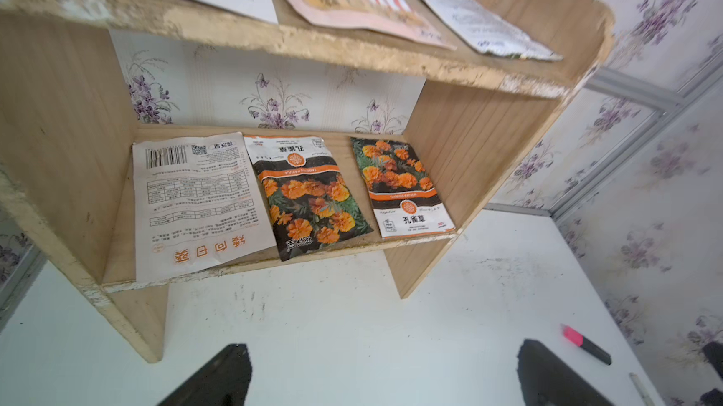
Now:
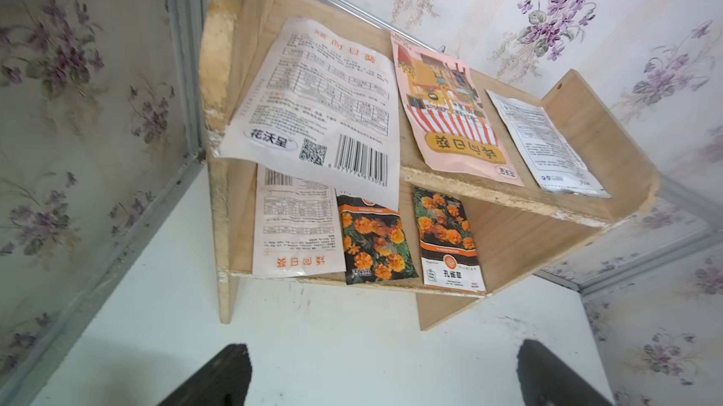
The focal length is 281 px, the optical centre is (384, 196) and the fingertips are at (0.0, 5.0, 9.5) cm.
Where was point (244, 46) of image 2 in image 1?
out of view
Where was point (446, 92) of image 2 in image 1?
out of view
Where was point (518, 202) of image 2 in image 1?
[454, 70]
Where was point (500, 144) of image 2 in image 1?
[417, 13]
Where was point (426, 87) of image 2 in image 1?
out of view
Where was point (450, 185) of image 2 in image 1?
[350, 51]
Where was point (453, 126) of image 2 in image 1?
out of view
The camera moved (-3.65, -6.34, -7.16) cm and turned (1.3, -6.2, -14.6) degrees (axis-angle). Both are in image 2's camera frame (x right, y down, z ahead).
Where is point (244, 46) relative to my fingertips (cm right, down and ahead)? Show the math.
Match in image 1: out of view, so can't triangulate
Estimated depth: about 17.0 cm
Right of the camera: about -8.5 cm
Down from the camera: about -8.5 cm
Offset = (right, down, depth) - fingertips = (-8.5, -8.5, 17.0) - (0.0, 5.0, 9.5) = (-8.5, -13.5, 7.5) cm
If I closed now, would that point be between the fingertips? no
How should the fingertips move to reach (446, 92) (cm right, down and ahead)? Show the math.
Match in image 1: out of view, so can't triangulate
Estimated depth: about 29.1 cm
Right of the camera: about 6.4 cm
Down from the camera: about -10.1 cm
Offset = (right, down, depth) - fingertips = (6.4, -10.1, 29.1) - (0.0, 5.0, 9.5) = (6.4, -15.1, 19.6) cm
If I closed now, would that point be between the fingertips? no
